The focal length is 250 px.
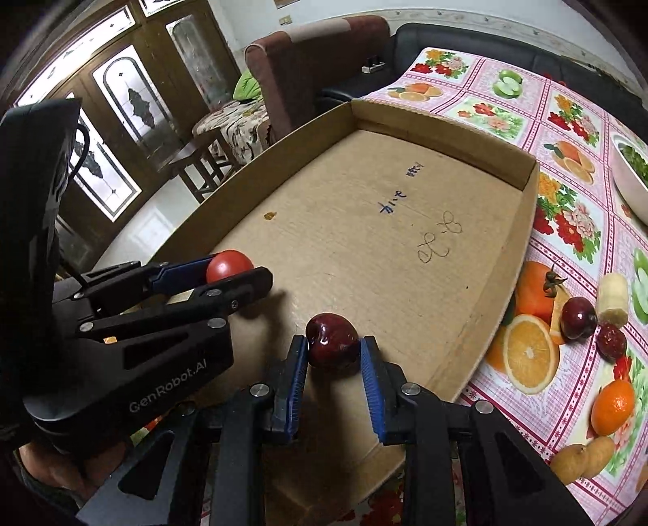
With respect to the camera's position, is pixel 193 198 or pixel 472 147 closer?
pixel 472 147

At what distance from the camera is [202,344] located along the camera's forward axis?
6.9cm

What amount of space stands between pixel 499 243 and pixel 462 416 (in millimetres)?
130

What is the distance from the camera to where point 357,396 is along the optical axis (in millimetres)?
120

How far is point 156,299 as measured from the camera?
174mm

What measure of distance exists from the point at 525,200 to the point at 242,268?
0.683 feet

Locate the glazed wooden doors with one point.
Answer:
(118, 134)

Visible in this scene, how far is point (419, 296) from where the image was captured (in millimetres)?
140

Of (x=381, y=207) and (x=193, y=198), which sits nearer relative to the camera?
(x=381, y=207)

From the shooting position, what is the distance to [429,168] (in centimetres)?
19.2

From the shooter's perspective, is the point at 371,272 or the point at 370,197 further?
the point at 370,197

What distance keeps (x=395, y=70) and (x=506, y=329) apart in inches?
61.51

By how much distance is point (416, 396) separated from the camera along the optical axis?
0.073 meters

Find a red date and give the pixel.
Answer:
(611,341)

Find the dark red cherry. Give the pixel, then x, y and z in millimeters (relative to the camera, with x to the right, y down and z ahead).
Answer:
[332,339], at (1, 28, 114)

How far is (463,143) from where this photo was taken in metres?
0.176

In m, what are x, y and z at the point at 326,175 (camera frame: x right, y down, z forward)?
(-0.004, -0.094, 0.214)

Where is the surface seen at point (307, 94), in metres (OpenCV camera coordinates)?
(-0.118, -0.950, 1.026)

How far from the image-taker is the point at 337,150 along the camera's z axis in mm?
233

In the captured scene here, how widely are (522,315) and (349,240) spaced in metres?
0.127

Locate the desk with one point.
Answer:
(567, 226)
